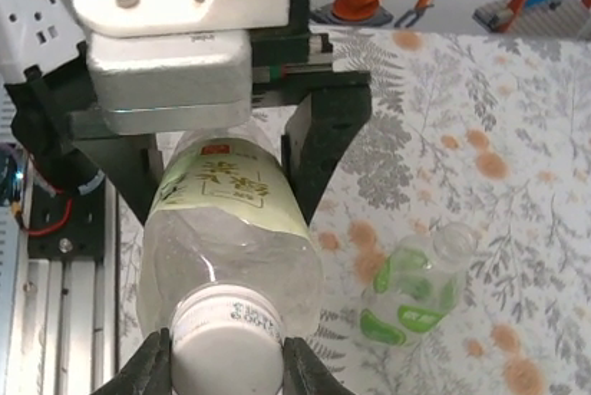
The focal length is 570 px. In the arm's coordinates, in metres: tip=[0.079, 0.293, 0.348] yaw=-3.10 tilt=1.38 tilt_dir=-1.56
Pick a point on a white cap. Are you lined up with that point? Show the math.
White cap: pixel (227, 341)
Going straight down, the gripper lands at: (231, 347)
Gap right in the image ≈ -0.002 m
Gap up in the image ≈ -0.003 m
Image right, in the arm's axes = (cos(yaw), sin(yaw)) = (cos(-3.10), sin(-3.10)) = (-0.999, -0.042)
Image up, in the arm's axes = (-sin(yaw), cos(yaw)) = (0.042, -0.999)
Move = gap right × image right + gap up × image up = -0.002 × (-0.999, -0.042) + (-0.003) × (0.042, -0.999) = (0.002, 0.003) m
New position = tip + move = (0.079, 0.293) + (0.002, 0.003) = (0.081, 0.296) m
Length of the move = √(0.002² + 0.003²) = 0.004 m
Lined up (within 0.02 m)? 0.004 < 0.02, so yes
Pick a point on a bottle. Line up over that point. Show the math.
Bottle: pixel (230, 273)
Going straight down, the gripper lands at: (231, 347)
Gap right in the image ≈ 0.000 m
Gap up in the image ≈ 0.026 m
Image right, in the arm's axes = (cos(yaw), sin(yaw)) = (cos(-3.10), sin(-3.10)) = (-0.999, -0.042)
Image up, in the arm's axes = (-sin(yaw), cos(yaw)) = (0.042, -0.999)
Move = gap right × image right + gap up × image up = 0.000 × (-0.999, -0.042) + 0.026 × (0.042, -0.999) = (0.001, -0.026) m
New position = tip + move = (0.079, 0.293) + (0.001, -0.026) = (0.080, 0.267) m
Length of the move = √(0.001² + (-0.026)²) = 0.026 m
Lined up before moving (within 0.02 m)? 0.026 ≥ 0.02, so no
